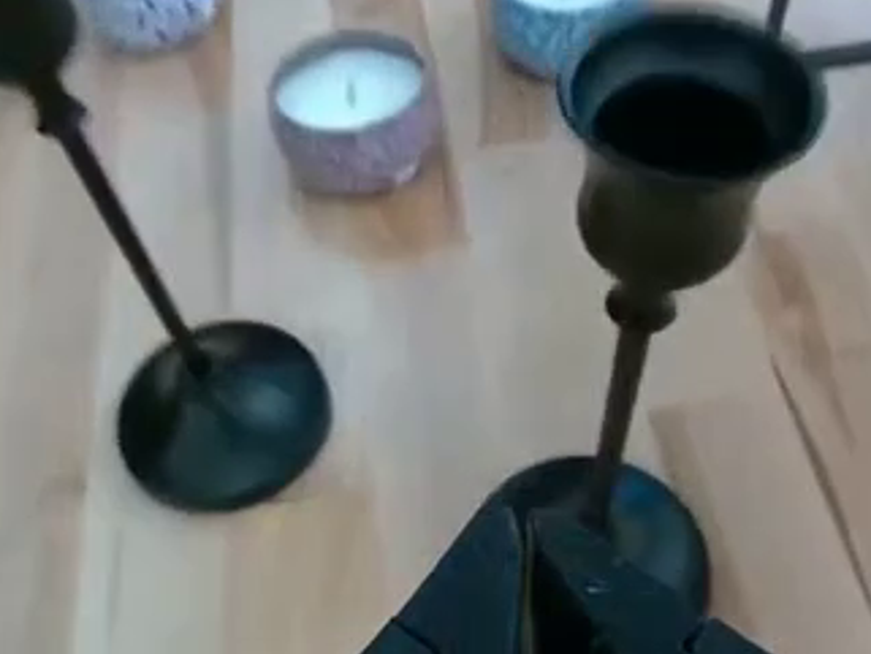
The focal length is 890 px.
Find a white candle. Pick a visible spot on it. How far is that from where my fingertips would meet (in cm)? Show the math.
Where the fingertips would meet: pixel (538, 557), depth: about 10.9 cm
White candle: pixel (354, 85), depth: about 32.2 cm
Forward = object depth - fingertip depth = 32.2 - 10.9 = 21.3 cm
Right of the fingertips: about -4.7 cm
Down from the fingertips: about -13.6 cm
Total distance = sqrt(forward^2 + right^2 + down^2) = sqrt(21.3^2 + (-4.7)^2 + (-13.6)^2) = 25.7 cm
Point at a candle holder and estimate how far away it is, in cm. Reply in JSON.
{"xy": [226, 400], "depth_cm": 26.9}
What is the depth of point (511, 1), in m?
0.345
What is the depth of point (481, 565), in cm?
8.7
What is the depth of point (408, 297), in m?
0.310
